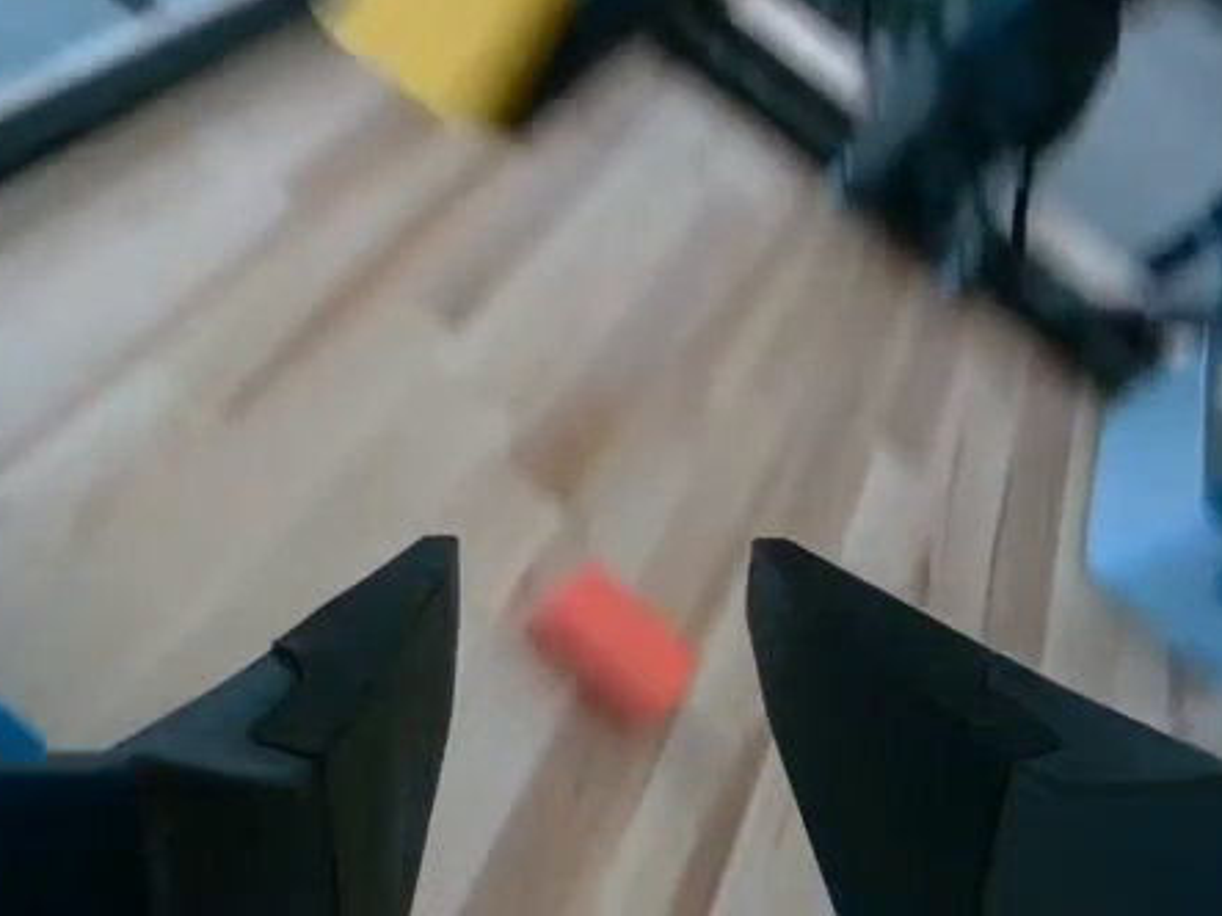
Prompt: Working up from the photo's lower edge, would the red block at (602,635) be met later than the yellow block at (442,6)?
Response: No

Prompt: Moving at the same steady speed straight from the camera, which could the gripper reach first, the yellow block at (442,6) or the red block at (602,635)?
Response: The yellow block

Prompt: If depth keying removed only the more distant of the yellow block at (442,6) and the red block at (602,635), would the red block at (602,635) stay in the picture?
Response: No

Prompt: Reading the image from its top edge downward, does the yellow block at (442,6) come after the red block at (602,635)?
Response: No

